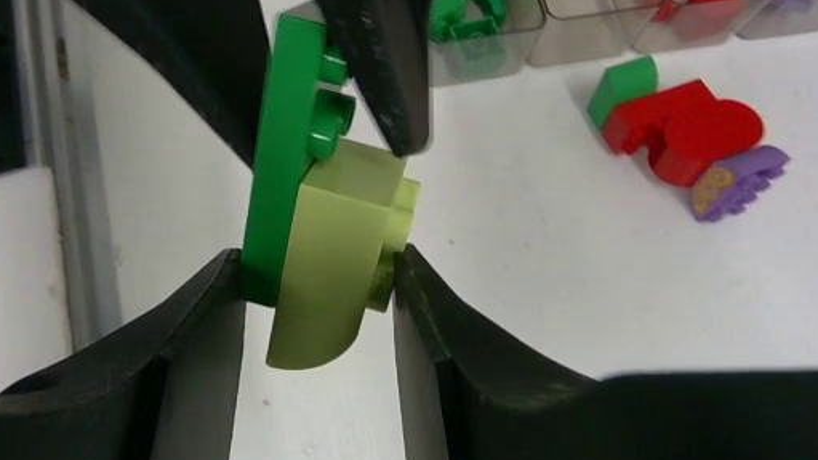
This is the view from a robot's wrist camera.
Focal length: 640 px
the purple brick at (732, 183) length (inches):
2.2
the lime yellow-green brick at (356, 202)/the purple brick at (732, 183) farther from lens:
purple brick
